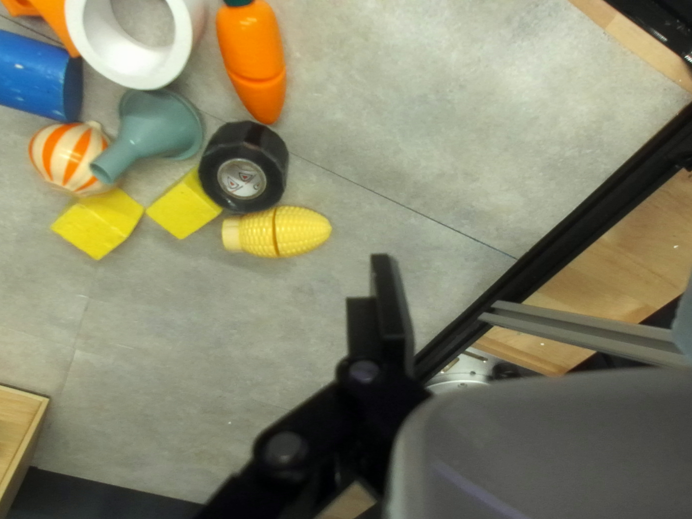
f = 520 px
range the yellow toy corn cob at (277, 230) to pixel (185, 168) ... 3.1 in
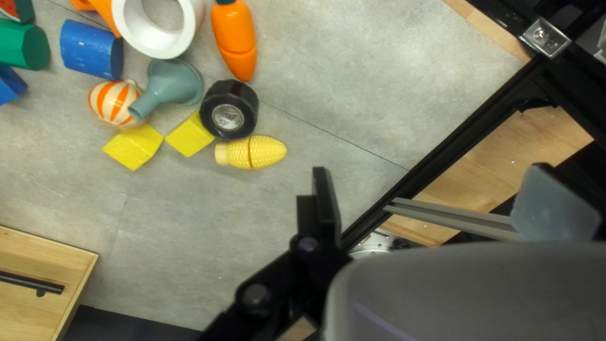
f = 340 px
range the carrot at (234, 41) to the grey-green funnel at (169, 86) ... 3.3 in
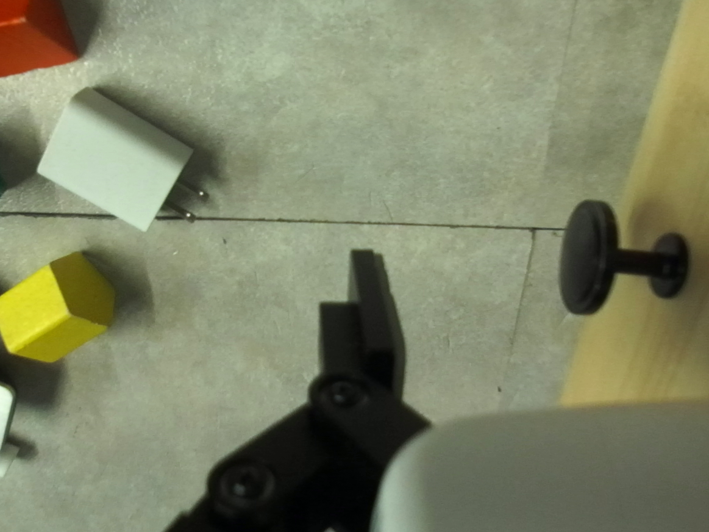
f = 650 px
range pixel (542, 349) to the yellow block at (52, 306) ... 9.4 in
